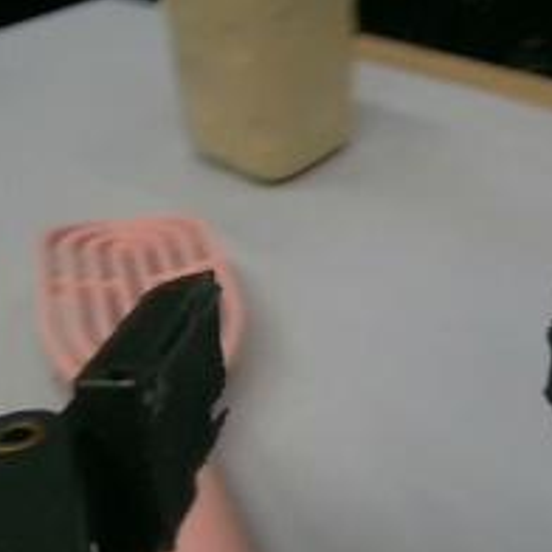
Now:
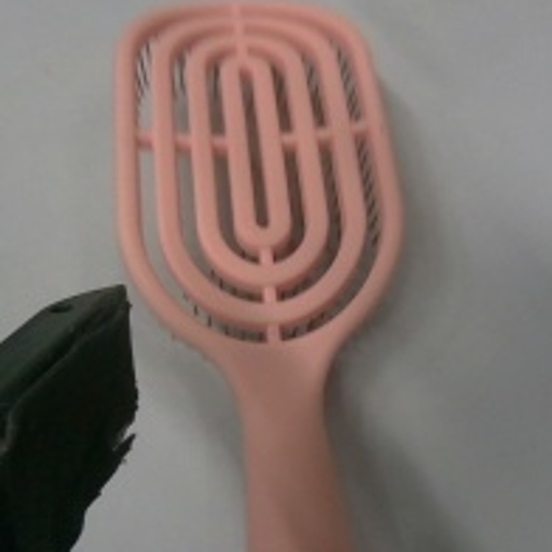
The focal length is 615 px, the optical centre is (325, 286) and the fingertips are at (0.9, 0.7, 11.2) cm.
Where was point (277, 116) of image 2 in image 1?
[149, 268]
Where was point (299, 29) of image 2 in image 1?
[162, 225]
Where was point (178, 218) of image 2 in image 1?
[86, 329]
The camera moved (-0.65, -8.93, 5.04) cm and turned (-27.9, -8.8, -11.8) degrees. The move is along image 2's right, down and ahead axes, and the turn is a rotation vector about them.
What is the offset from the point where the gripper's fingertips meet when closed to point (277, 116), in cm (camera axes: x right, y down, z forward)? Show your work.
In image 1: (149, 268)
Lens distortion: small
With the camera's turn undone = (149, 268) rotated by (27.9, 8.8, 11.8) degrees = (271, -88)
Parallax in y = -88 - 116 = -204 px
Pixels from centre = -88 - 286 = -374 px
Depth = (focal length · move down - pixels from centre · move ahead) / parallax = (615 · (-8.93) - (-374) · 5.04) / (-204) = (-5491.95 - (-1884.96)) / (-204) = -3606.99 / (-204) = 17.7 cm
Right of the camera = (x - centre x) · depth / focal length = (277 - 325) · 17.7 / 615 = -1.4 cm
Down from the camera = (y - centre y) · depth / focal length = (116 - 286) · 17.7 / 615 = -4.9 cm
Offset = (right, down, depth) - fingertips = (-1.4, -4.9, 17.7) - (0.9, 0.7, 11.2) = (-2.3, -5.6, 6.5) cm
Between the fingers? no
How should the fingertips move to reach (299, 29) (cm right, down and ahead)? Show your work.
In image 1: (162, 225)
Lens distortion: small
With the camera's turn undone = (162, 225) rotated by (27.9, 8.8, 11.8) degrees = (292, -144)
Parallax in y = -144 - 29 = -173 px
Pixels from centre = -144 - 286 = -430 px
Depth = (focal length · move down - pixels from centre · move ahead) / parallax = (615 · (-8.93) - (-430) · 5.04) / (-173) = (-5491.95 - (-2167.2)) / (-173) = -3324.75 / (-173) = 19.2 cm
Right of the camera = (x - centre x) · depth / focal length = (299 - 325) · 19.2 / 615 = -0.8 cm
Down from the camera = (y - centre y) · depth / focal length = (29 - 286) · 19.2 / 615 = -8.0 cm
Offset = (right, down, depth) - fingertips = (-0.8, -8.0, 19.2) - (0.9, 0.7, 11.2) = (-1.7, -8.7, 8.0) cm
Between the fingers? no
